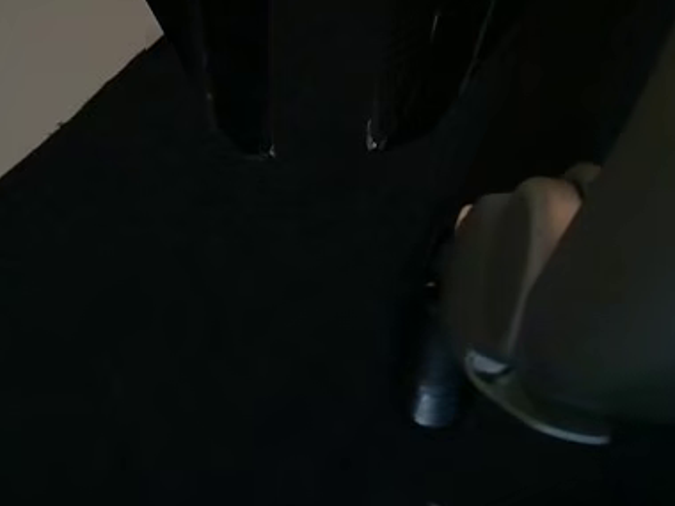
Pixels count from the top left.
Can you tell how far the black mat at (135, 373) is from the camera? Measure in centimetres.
Around 58.6 centimetres.
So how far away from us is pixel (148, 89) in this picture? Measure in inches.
Maybe 23.3 inches.
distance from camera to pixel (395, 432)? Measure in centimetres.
Maybe 59.1 centimetres.
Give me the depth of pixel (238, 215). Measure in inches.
Depth: 23.7 inches.
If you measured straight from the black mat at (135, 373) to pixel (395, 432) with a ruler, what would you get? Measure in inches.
My estimate is 8.5 inches.
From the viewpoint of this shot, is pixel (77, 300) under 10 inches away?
no
